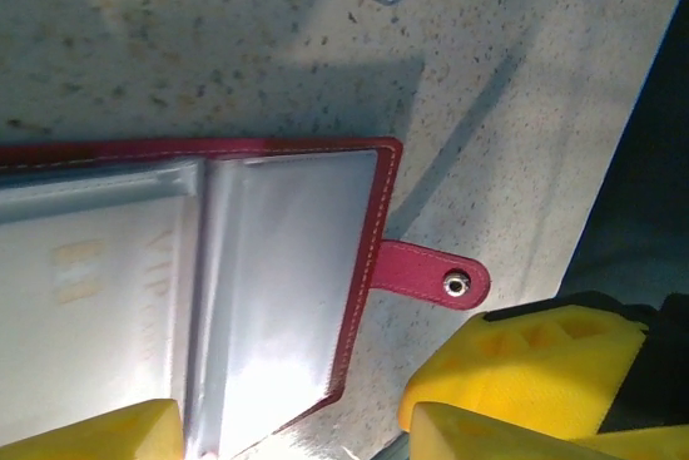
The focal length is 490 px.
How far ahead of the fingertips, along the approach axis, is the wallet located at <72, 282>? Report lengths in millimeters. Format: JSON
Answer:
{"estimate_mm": 6}
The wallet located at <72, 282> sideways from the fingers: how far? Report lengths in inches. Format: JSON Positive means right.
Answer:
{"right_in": -1.6}
